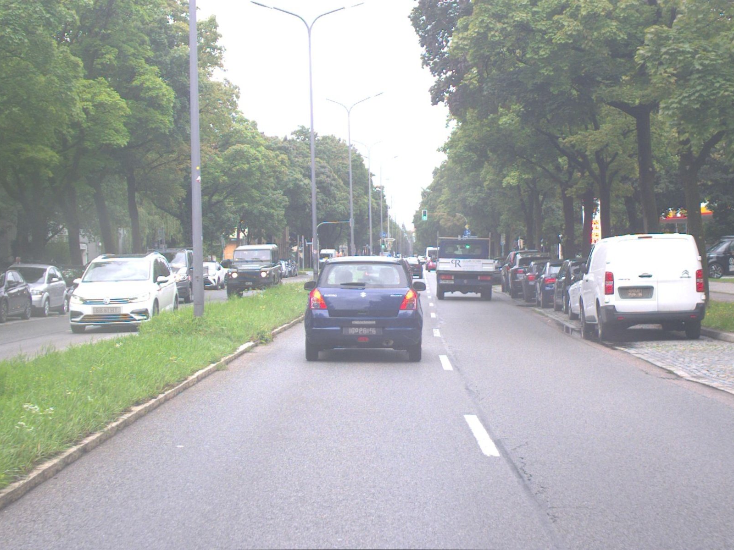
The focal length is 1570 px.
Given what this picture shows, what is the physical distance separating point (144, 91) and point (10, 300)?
19288 mm

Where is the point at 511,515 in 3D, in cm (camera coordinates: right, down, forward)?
(85, 141, 927)

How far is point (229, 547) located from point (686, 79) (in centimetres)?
2743

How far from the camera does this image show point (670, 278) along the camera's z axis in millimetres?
28058

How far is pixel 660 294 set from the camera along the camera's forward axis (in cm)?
2814

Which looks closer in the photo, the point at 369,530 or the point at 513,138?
the point at 369,530

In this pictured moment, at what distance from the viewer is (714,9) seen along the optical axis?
1145 inches

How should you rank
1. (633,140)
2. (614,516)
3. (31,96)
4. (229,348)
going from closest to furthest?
(614,516), (229,348), (31,96), (633,140)

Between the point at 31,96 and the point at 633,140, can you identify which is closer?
the point at 31,96

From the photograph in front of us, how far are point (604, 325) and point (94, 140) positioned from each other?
29.5m

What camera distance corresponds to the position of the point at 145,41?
5966 cm

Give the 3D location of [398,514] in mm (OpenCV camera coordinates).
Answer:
(184, 1396, 9208)

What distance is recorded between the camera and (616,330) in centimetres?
2898

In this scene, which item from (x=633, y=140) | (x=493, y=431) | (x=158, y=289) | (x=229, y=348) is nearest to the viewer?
(x=493, y=431)

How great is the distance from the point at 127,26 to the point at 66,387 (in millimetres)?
45794

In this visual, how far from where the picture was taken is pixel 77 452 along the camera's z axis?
11175mm

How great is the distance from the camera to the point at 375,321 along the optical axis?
21.4m

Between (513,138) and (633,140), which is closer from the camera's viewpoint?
(633,140)

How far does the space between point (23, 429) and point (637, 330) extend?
20.0 m

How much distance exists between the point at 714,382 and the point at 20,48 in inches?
940

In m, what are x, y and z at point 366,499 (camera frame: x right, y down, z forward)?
(0.00, 1.37, 9.64)

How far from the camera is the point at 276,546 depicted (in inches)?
324

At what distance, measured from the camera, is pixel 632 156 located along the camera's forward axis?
5231 cm
